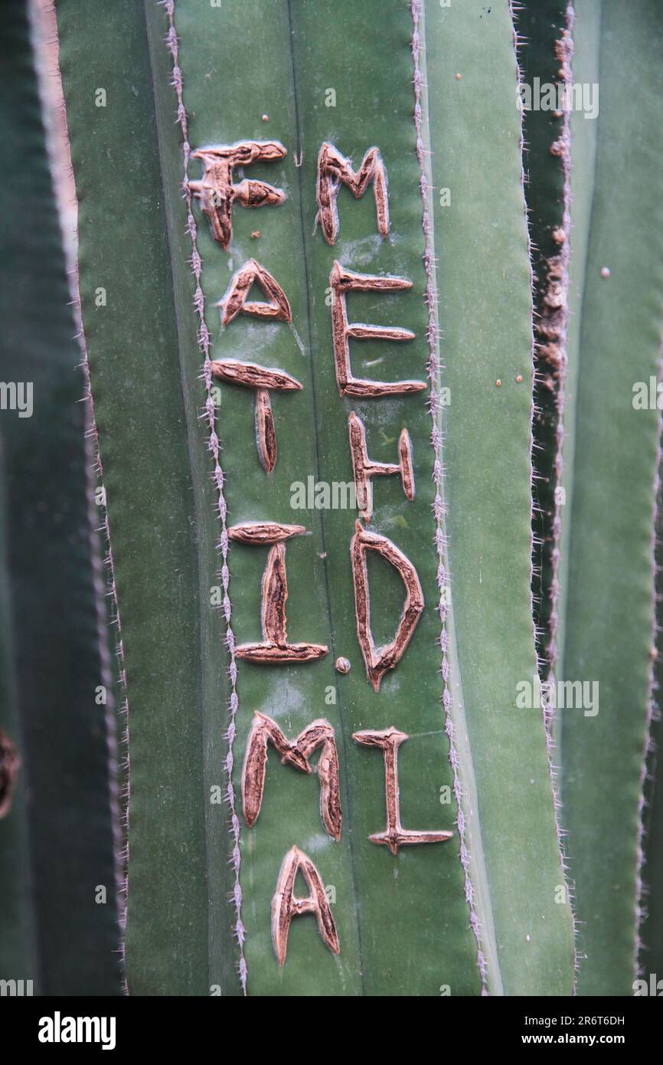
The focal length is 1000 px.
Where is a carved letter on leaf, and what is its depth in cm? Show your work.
Location: (363, 602)
Opposite edges: (378, 534), (378, 689)
Apparent size = 689 - 534 = 155 px
True size ≈ 4.4 cm
Depth = focal length · true size / apparent size = 1000 · 4.4 / 155 = 28.4 cm
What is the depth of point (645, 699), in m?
0.343
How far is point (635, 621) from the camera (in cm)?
34.4
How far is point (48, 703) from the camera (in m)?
0.352
